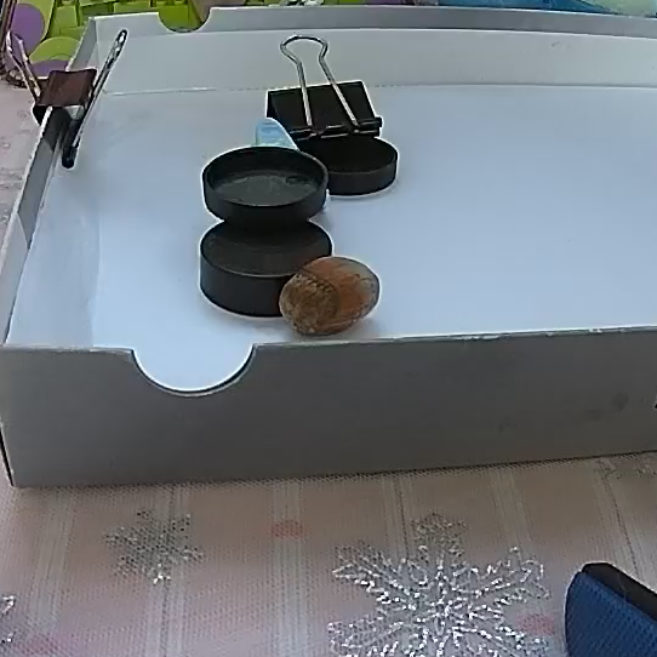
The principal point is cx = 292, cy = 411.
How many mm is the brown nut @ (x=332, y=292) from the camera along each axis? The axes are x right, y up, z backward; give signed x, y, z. 12, 15, -204
